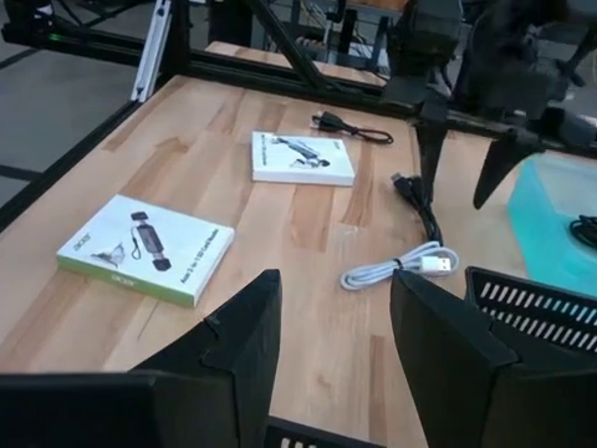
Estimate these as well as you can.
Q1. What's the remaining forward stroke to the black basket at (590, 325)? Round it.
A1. 17 centimeters

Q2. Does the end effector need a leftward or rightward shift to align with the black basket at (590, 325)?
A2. right

